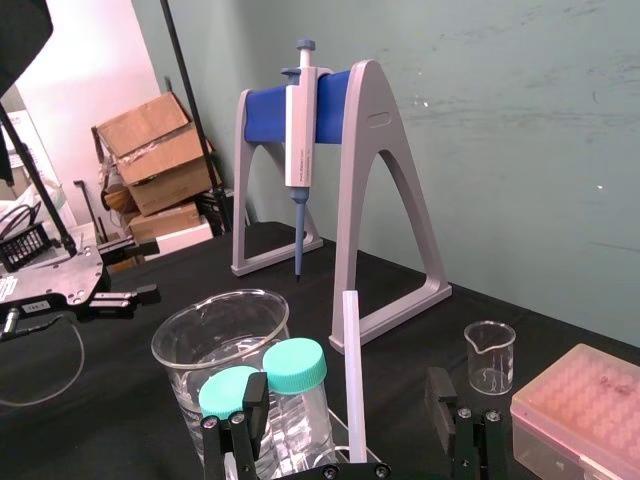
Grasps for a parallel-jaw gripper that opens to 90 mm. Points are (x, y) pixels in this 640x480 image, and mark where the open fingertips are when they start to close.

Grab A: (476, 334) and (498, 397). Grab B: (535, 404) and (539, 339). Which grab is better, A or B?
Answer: A

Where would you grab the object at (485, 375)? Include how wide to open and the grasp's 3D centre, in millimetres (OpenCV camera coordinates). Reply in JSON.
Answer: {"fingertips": [[452, 359], [528, 366]], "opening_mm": 60, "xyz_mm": [140, 99, 332]}

